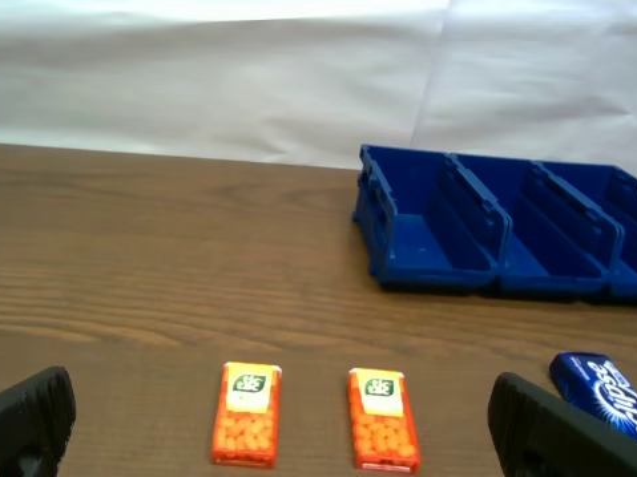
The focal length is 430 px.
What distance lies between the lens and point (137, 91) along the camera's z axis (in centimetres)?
53.6

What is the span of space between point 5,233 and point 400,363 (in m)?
0.382

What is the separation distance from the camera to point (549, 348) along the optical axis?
0.366 metres

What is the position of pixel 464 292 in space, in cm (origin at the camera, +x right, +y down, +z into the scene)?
(13.3, 5.0, 41.2)

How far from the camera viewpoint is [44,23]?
0.483m

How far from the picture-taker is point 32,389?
0.264ft

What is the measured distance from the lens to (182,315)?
335 millimetres

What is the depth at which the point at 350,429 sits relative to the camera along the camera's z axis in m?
0.274

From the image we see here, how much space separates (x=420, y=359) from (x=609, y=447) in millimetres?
274

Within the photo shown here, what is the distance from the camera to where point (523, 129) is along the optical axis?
621mm

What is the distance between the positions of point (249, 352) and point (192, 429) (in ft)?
0.235

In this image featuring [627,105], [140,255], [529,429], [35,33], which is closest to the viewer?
[529,429]

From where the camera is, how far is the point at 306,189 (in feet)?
1.809

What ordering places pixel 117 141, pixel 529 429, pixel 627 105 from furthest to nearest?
pixel 627 105 → pixel 117 141 → pixel 529 429

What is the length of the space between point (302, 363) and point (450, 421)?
0.104 m

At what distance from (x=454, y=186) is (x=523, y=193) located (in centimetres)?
10.8

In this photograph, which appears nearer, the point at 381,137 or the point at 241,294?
the point at 241,294

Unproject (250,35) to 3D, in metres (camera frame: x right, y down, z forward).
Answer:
(-0.083, -0.247, 0.516)

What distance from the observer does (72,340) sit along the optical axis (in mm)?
295

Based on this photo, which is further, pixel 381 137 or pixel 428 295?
pixel 381 137

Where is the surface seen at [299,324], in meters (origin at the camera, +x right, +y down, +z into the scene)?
(-0.016, 0.069, 0.346)

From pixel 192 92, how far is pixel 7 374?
39.9cm

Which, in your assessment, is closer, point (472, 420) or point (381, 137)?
point (472, 420)
